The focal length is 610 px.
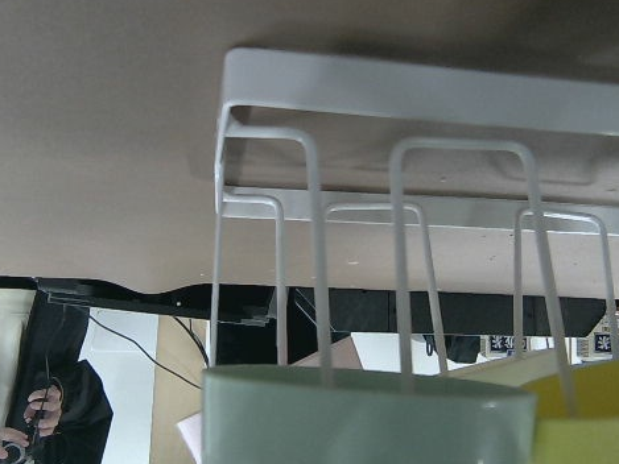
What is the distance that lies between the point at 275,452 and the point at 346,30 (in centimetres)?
9.2

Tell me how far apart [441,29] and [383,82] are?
0.064ft

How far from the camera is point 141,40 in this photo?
14.6 cm

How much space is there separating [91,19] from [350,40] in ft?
0.193

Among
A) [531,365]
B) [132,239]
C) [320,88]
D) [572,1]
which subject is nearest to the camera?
[572,1]

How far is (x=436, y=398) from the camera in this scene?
111mm

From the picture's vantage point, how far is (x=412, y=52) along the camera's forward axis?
14.9 cm

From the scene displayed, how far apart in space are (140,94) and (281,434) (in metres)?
0.109

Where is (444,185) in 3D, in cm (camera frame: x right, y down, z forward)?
(5.8, -2.0, 26.5)

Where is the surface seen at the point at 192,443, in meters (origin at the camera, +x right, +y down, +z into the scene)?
(-0.043, 0.078, 0.228)

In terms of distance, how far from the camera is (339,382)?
15.9cm

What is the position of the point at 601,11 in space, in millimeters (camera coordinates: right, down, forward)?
(63, -47, 130)

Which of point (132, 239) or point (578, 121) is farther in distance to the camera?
point (132, 239)

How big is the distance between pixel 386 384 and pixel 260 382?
2.07 inches

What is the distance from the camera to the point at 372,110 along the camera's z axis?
5.85 inches

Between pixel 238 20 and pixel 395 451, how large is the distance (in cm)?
9.5

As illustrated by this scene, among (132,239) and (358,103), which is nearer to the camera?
(358,103)

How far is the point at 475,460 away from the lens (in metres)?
0.113

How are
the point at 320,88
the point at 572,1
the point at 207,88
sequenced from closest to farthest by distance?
the point at 572,1 < the point at 320,88 < the point at 207,88

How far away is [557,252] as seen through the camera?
0.429 metres

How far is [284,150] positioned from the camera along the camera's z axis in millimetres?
224

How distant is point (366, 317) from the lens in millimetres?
681

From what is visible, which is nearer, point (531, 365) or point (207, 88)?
point (207, 88)
